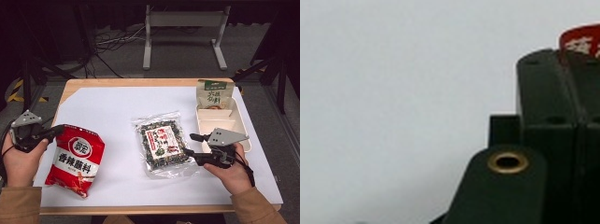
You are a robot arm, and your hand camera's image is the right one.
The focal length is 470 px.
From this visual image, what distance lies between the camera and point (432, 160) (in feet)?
0.854

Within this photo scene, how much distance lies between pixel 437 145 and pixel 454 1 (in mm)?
114

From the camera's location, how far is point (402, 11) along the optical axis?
32.4cm

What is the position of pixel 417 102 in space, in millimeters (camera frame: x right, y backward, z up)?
(-18, -283, 6)

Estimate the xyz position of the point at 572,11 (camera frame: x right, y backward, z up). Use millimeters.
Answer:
(85, -315, 69)

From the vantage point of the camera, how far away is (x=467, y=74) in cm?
29.2

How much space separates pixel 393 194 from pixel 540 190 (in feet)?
0.621

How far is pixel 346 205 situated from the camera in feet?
0.820

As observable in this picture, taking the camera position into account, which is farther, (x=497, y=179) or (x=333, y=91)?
(x=333, y=91)

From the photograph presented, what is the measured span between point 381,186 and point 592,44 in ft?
0.531

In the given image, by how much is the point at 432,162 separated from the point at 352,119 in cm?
5.5

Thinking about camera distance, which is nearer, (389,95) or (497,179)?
(497,179)

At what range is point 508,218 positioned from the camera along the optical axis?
64 mm

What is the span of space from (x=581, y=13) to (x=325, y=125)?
180 millimetres

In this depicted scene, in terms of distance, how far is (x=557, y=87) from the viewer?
0.098 metres

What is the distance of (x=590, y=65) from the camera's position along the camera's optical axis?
0.362ft

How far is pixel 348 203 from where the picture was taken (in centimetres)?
25.1

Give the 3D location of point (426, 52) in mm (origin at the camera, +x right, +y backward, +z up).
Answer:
(-13, -303, 37)

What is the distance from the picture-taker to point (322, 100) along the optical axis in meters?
0.288

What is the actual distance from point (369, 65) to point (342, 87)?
0.071ft
